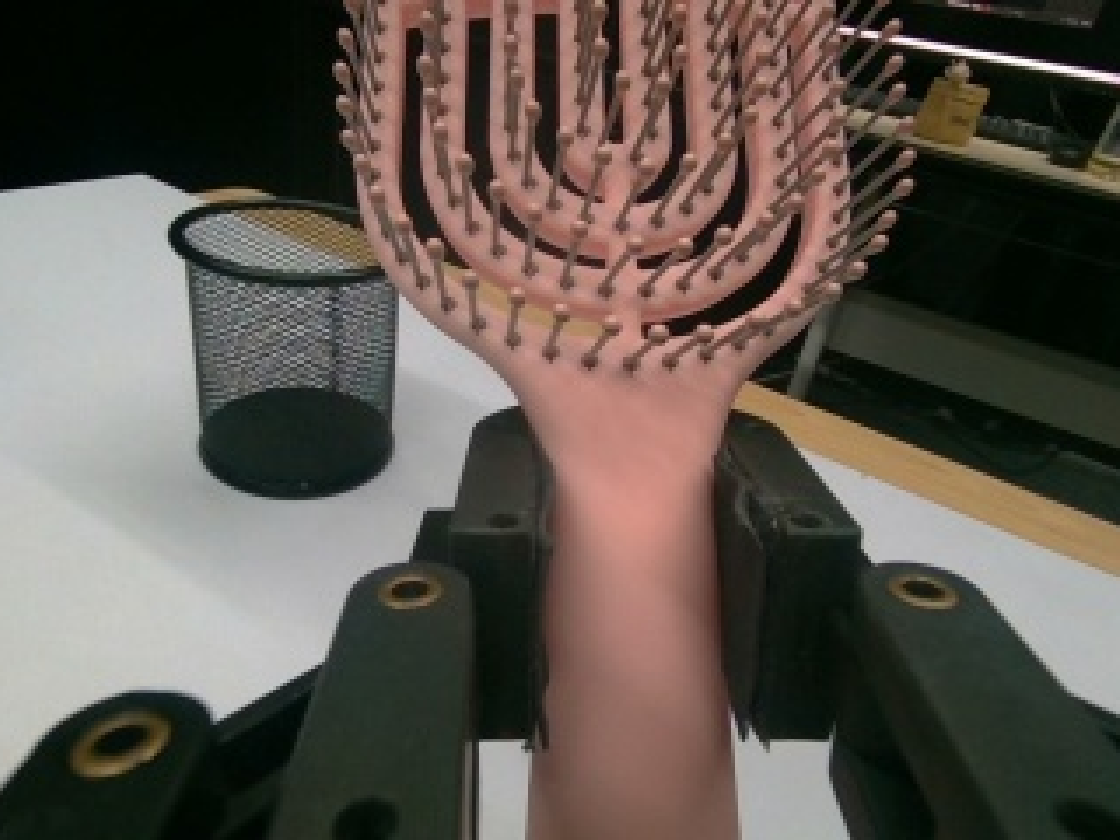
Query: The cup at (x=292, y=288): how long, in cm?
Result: 12 centimeters
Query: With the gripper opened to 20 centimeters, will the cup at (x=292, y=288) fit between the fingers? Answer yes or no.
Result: yes
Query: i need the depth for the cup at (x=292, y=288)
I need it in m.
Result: 0.26 meters
